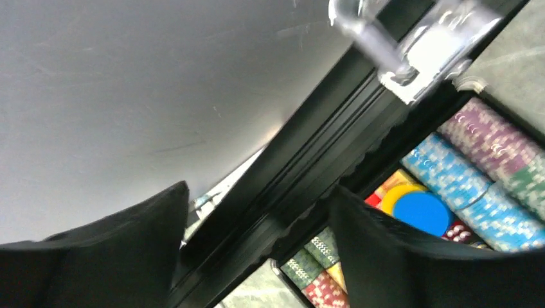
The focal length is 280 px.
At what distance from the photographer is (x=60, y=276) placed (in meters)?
0.057

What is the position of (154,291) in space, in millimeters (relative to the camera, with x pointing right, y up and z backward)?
(-44, -51, -103)

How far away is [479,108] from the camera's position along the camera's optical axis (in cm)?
24.2

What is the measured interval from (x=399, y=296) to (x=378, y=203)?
24.5cm

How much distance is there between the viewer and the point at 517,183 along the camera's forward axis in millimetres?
234

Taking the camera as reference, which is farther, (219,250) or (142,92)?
(142,92)

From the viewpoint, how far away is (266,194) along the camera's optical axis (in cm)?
11.5

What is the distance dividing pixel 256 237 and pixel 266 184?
27mm

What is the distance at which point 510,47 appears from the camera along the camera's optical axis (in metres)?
0.263

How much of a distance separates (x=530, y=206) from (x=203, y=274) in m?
0.274

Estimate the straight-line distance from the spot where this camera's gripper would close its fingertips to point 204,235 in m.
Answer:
0.037

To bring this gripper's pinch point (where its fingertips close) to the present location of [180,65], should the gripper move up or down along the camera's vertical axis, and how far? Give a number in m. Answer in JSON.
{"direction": "up", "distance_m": 0.068}

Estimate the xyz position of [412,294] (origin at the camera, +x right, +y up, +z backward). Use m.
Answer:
(0.032, -0.031, -0.062)

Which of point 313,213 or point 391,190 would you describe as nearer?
point 391,190

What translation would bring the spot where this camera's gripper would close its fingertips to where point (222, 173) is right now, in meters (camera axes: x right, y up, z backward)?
(-0.066, -0.008, -0.253)

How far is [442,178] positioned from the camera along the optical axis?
25.5 cm

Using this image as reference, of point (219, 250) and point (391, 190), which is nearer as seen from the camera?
point (219, 250)

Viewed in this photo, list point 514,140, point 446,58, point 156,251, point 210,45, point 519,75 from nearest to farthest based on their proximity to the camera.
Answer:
point 446,58, point 156,251, point 210,45, point 514,140, point 519,75

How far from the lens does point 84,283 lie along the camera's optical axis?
6.4 cm

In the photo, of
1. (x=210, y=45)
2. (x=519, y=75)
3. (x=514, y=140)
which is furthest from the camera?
(x=519, y=75)

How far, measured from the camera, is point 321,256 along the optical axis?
311 mm

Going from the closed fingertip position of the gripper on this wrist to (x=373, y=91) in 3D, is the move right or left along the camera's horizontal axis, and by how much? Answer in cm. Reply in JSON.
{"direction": "right", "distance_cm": 4.0}

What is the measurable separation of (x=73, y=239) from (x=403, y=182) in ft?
0.932

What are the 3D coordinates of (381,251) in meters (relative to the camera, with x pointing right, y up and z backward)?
(0.031, -0.028, -0.079)

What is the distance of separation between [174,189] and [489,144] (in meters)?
0.258

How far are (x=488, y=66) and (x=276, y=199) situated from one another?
11.16 inches

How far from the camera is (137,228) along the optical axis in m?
0.089
